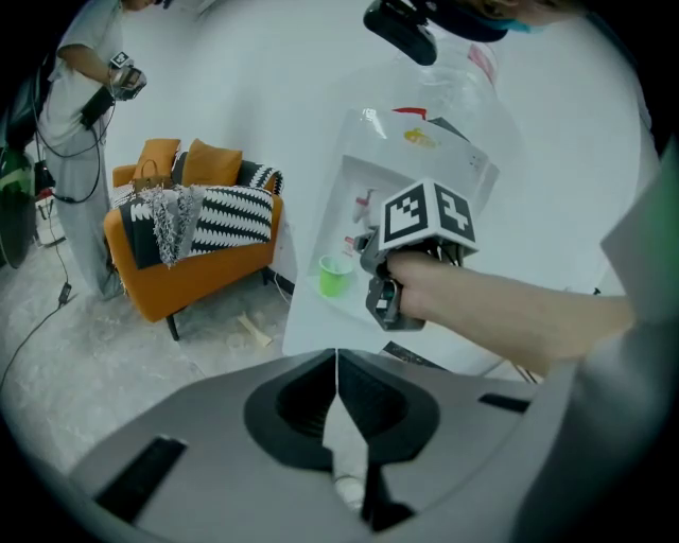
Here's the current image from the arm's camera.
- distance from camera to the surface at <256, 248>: 28.1 in
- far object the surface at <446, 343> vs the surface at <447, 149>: the surface at <446, 343>
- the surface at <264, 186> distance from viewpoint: 25.2 in
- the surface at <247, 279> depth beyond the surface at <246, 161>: 9.3 in
